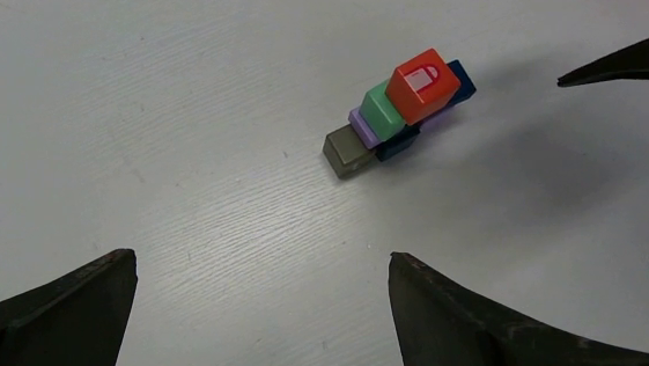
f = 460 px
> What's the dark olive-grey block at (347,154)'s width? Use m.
~0.031 metres
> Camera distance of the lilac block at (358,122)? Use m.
~0.333 metres
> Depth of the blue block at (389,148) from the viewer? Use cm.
~34.5 centimetres
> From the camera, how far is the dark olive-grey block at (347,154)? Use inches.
~13.4 inches
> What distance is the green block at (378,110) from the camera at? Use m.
~0.303 metres
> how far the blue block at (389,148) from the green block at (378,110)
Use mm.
~50 millimetres
